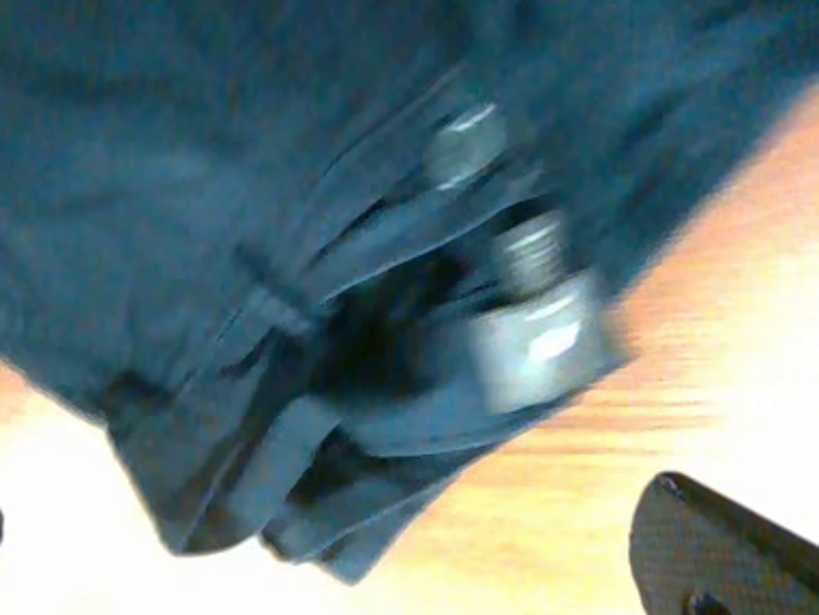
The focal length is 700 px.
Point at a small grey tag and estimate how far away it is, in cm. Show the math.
Pixel: (545, 350)
Edges: (481, 372), (606, 321)
Apparent span = √((606 − 481)² + (372 − 321)²) = 135 px
Real span ≈ 4.6 cm
Depth = focal length × real span ÷ apparent span = 700 × 4.6 ÷ 135 = 23.9 cm
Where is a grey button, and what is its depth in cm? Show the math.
Pixel: (470, 142)
Edges: (427, 172), (503, 124)
Apparent span = √((503 − 427)² + (172 − 124)²) = 90 px
Real span ≈ 3.0 cm
Depth = focal length × real span ÷ apparent span = 700 × 3.0 ÷ 90 = 23.3 cm
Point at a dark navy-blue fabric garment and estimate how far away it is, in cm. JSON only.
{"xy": [183, 232], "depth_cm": 28.7}
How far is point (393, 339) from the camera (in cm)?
25.6
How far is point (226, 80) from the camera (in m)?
0.262
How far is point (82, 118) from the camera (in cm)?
28.7
